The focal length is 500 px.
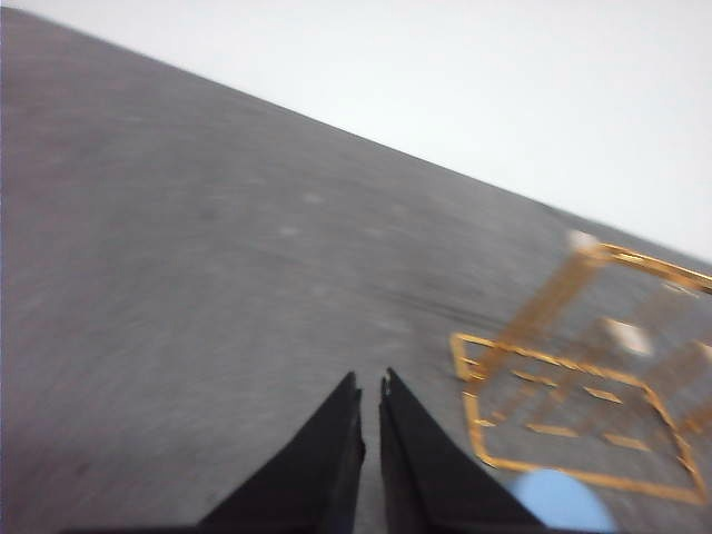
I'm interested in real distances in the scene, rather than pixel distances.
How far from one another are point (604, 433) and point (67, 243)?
48.3 cm

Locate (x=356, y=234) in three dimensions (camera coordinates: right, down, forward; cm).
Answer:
(-1.5, -3.5, 54.6)

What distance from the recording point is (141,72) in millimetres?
624

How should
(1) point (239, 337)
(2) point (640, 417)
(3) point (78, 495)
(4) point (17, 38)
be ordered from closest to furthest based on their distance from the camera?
(3) point (78, 495), (1) point (239, 337), (2) point (640, 417), (4) point (17, 38)

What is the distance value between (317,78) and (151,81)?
203 millimetres

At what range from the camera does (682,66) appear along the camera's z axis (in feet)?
2.119

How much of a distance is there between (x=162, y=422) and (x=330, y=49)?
0.500 meters

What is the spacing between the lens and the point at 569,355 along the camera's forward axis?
0.529 meters

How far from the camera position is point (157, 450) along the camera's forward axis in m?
0.306

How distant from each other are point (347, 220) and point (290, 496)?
0.490 meters

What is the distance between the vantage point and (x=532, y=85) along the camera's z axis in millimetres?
665

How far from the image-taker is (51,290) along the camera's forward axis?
0.358 meters

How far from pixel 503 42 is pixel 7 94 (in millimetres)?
553

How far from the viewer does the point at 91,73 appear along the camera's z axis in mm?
581

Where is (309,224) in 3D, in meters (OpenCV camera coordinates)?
(-0.063, -0.044, 0.529)

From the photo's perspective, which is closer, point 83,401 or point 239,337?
point 83,401

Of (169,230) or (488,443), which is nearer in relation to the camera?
(488,443)

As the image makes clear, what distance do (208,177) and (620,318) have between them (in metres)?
0.506

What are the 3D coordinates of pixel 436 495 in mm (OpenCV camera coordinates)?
(10, 34, 76)

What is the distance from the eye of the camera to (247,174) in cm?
55.1

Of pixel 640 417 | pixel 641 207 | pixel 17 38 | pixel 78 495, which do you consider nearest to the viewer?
pixel 78 495

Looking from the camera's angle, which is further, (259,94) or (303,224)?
(259,94)

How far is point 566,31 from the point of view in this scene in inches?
24.58
